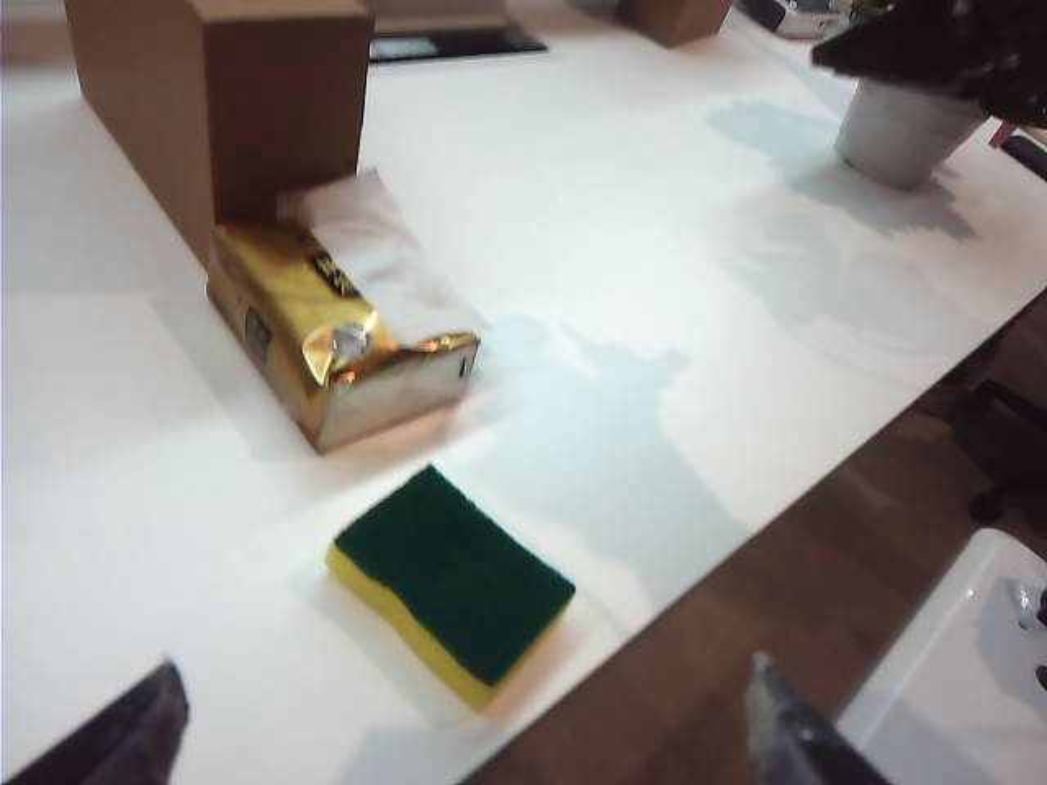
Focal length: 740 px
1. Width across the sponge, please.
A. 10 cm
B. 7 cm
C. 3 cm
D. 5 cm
B.
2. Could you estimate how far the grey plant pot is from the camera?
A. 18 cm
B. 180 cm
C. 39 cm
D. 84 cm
D.
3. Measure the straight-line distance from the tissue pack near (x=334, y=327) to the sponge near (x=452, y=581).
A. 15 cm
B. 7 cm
A.
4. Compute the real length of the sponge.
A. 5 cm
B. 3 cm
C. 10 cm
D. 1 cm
C.
